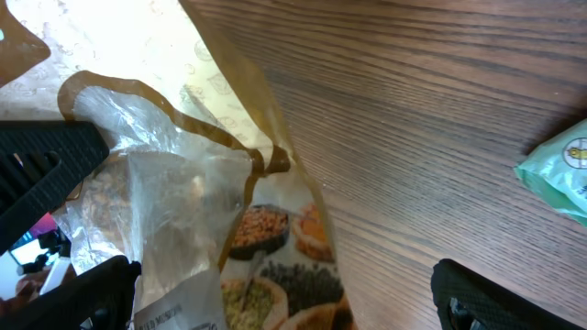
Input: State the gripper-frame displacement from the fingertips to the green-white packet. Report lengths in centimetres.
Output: Right 11.4 centimeters, up 1.4 centimeters and forward 4.4 centimeters
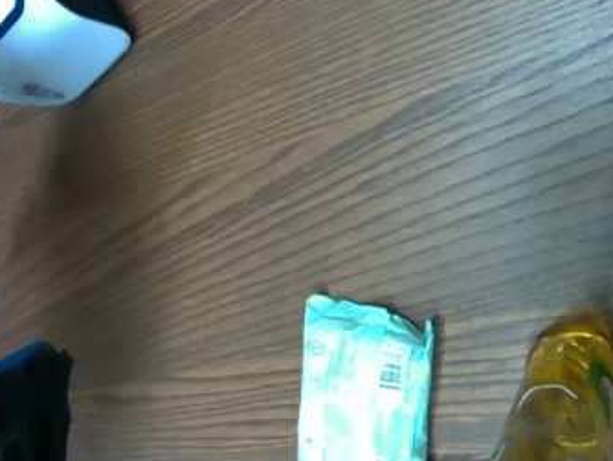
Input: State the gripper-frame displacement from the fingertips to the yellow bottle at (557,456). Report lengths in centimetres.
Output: Right 6.1 centimeters, down 11.1 centimeters and forward 7.5 centimeters
